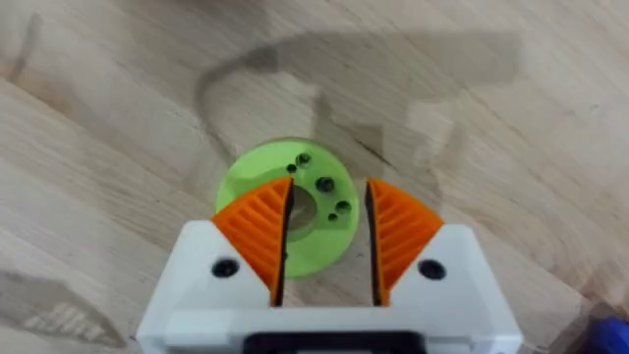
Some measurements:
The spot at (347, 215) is 19 millimetres above the table.
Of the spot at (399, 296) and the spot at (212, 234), the spot at (399, 296) is higher.
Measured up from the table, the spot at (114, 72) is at 0 millimetres.
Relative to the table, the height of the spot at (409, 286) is 157 millimetres.
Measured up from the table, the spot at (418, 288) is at 158 millimetres.
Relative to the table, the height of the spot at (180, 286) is 154 millimetres.
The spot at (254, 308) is 163 millimetres above the table.
